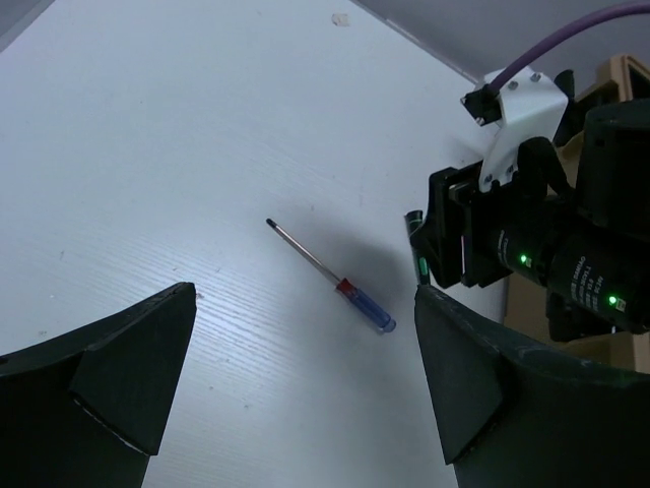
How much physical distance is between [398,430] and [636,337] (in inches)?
8.61

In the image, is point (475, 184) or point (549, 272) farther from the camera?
point (475, 184)

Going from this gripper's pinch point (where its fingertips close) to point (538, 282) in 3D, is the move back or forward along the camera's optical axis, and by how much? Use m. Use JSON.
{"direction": "forward", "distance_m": 0.110}

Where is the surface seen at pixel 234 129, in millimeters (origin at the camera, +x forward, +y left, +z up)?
(428, 89, 127)

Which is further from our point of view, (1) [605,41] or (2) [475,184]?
(1) [605,41]

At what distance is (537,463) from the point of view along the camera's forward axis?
0.224 feet

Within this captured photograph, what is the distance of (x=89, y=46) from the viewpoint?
0.394 m

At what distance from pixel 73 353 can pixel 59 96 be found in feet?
1.239

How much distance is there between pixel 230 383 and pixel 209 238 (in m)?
0.134

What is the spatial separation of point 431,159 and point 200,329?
14.62 inches

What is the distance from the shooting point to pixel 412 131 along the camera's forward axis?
21.26 inches

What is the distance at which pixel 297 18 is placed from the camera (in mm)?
525

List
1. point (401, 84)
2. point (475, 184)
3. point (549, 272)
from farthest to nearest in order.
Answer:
point (401, 84)
point (475, 184)
point (549, 272)

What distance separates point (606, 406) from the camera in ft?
0.162

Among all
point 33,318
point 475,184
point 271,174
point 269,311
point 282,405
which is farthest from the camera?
point 271,174

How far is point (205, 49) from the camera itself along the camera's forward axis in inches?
17.66

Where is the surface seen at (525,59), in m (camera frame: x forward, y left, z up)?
(0.241, -0.127, 0.115)

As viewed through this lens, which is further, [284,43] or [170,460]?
[284,43]

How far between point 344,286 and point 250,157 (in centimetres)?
16.9

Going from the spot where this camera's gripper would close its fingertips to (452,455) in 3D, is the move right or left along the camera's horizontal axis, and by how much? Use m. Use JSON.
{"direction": "right", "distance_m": 0.042}

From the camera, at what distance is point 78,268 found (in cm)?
32.6

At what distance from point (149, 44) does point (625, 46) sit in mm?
637

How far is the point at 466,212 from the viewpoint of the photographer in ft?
0.919

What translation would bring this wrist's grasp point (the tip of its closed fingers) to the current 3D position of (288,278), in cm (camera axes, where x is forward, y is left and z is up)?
(24.8, 2.3, -1.3)

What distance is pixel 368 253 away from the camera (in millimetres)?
445

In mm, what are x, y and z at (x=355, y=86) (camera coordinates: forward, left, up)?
(526, -51, 213)

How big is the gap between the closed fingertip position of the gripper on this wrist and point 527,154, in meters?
0.197
